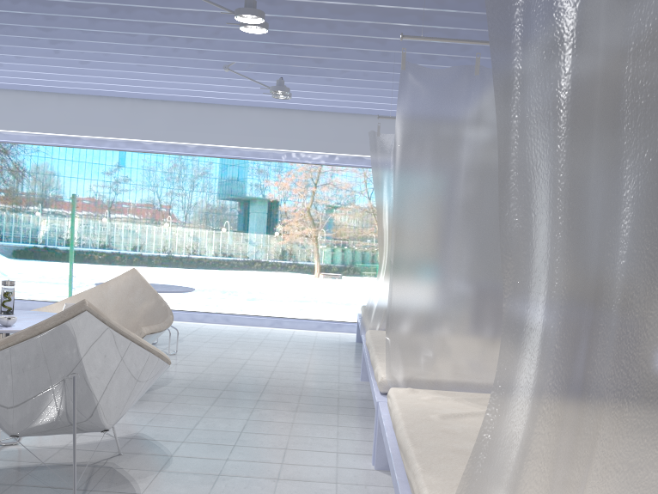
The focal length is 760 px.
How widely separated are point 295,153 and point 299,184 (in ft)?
5.42

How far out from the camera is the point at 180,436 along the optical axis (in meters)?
3.79

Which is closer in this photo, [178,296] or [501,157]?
[501,157]

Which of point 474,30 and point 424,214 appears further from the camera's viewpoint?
point 474,30

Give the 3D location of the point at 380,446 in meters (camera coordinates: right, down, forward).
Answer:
(0.23, 0.91, 3.43)

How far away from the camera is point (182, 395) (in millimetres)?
4735

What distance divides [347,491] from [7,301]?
1.91 metres

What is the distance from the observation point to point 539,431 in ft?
4.07

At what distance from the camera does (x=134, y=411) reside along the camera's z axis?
13.9ft

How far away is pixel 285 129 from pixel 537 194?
7.36 meters

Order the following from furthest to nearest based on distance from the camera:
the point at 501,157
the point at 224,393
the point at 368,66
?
the point at 368,66
the point at 224,393
the point at 501,157

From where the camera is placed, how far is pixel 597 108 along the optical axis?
126 centimetres

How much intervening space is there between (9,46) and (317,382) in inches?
160

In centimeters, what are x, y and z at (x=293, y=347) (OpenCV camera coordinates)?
(-34, 95, 717)

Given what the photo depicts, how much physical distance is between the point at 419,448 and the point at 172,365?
3.74 meters

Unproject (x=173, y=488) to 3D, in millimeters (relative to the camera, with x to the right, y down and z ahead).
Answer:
(-619, 958, 3008)

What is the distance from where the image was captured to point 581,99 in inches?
48.4

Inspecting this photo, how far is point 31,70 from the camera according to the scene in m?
7.46

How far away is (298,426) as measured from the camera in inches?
163

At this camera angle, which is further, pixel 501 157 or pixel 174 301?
pixel 174 301

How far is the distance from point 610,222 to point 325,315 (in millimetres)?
9062

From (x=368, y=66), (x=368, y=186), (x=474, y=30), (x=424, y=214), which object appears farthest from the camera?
(x=368, y=186)

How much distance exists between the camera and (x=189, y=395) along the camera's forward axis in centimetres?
475
